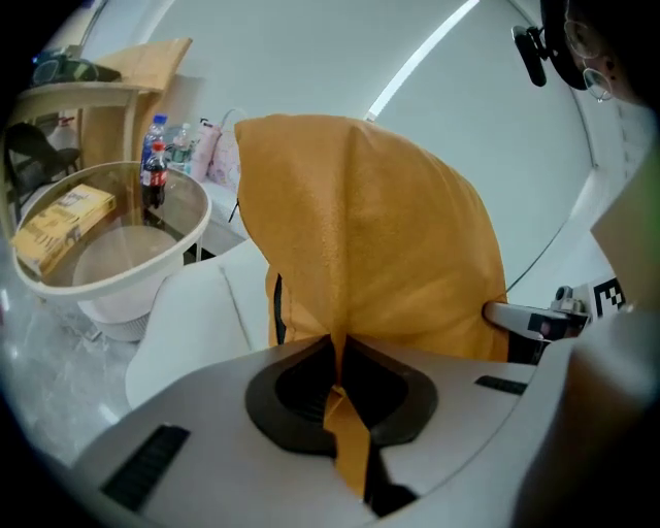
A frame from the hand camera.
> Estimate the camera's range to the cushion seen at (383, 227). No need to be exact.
approximately 96 mm
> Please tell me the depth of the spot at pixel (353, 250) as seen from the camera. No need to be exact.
approximately 98 mm
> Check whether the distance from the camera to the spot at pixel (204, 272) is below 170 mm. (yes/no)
no
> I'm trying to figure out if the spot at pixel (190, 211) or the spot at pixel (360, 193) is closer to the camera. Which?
the spot at pixel (360, 193)
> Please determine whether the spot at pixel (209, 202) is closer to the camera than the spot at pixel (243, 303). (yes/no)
no
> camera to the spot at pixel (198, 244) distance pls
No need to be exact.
approximately 366 mm
